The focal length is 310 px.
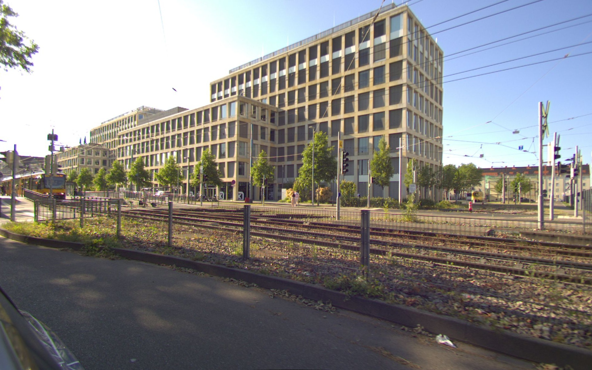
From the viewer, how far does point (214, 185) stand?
50.2 meters

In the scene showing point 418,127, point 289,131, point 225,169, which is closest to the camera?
point 418,127

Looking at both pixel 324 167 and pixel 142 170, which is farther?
pixel 142 170

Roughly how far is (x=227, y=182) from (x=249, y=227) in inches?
1863

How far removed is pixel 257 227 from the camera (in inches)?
489

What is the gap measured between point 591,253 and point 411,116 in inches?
1791

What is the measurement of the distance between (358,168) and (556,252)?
4579cm

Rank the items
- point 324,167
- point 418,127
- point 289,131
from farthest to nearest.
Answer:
1. point 289,131
2. point 418,127
3. point 324,167

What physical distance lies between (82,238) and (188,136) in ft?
207

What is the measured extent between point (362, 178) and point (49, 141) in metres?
41.5

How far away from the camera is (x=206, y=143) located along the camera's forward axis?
6310 cm

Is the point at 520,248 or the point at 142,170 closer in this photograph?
the point at 520,248

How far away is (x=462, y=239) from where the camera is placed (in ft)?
29.7

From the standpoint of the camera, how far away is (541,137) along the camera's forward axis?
10744mm

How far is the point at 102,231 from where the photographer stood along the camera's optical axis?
9.48 m

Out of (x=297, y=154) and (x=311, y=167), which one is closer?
(x=311, y=167)

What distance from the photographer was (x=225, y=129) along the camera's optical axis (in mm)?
59197

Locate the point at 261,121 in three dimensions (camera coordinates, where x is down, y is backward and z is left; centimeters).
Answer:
(-1230, -6212, 610)

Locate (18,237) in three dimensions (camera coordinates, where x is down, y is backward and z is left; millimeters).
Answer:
(1512, -8962, 7953)

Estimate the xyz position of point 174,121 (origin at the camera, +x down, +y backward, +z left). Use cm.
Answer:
(-1448, -7285, 2774)

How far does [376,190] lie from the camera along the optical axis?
165ft

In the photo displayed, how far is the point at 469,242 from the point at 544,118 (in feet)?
18.6

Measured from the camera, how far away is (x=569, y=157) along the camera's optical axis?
38.7 meters
